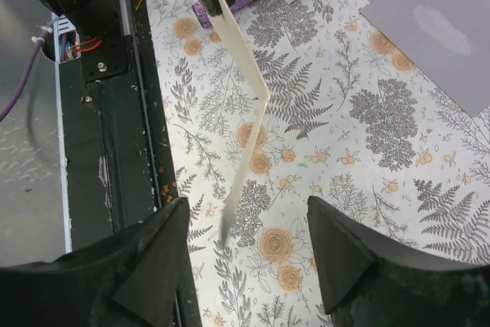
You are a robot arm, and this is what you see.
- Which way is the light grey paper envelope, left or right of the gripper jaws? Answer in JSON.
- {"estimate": "right"}
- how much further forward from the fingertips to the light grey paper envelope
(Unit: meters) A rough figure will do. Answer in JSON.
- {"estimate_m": 0.32}
